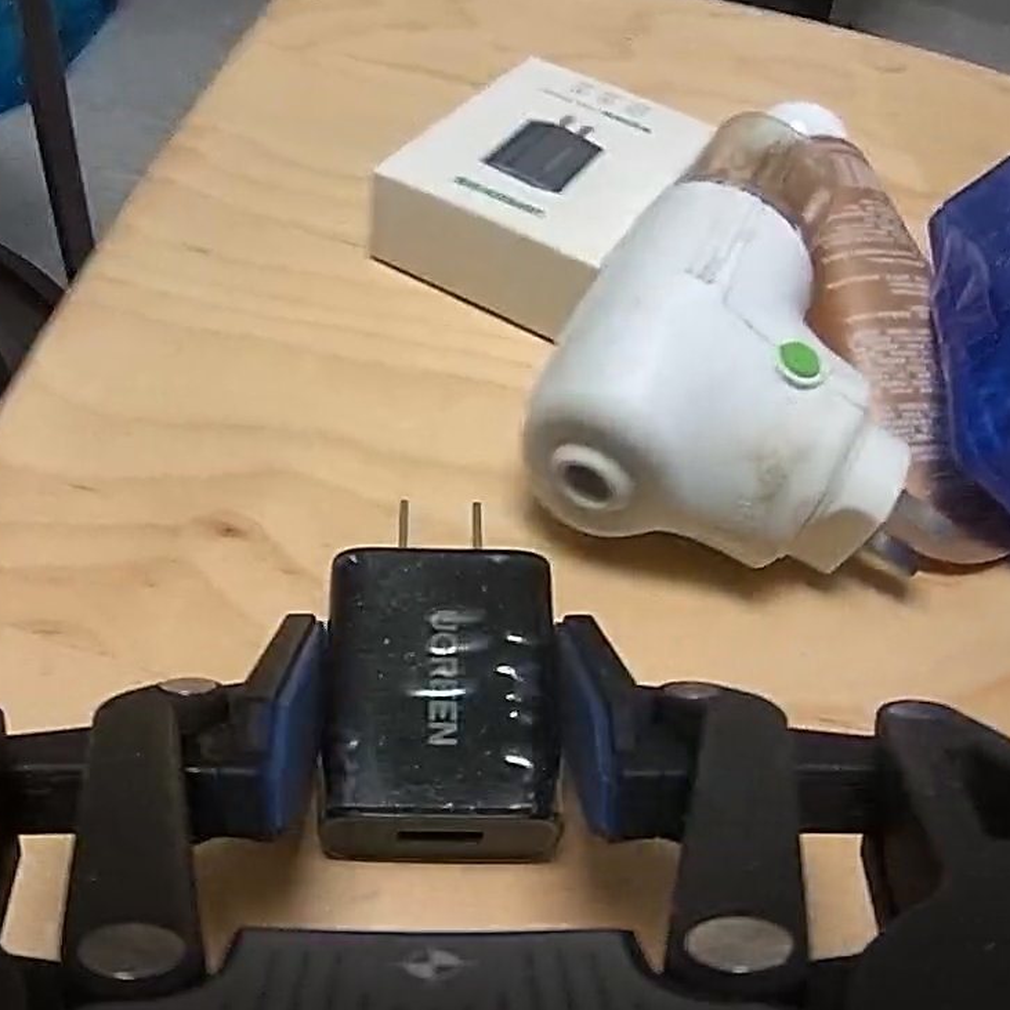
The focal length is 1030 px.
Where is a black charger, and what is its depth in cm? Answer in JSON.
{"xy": [440, 739], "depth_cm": 13.8}
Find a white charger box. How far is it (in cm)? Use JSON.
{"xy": [509, 202], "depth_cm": 22.5}
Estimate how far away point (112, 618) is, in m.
0.175
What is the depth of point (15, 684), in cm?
16.4
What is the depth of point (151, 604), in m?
0.178
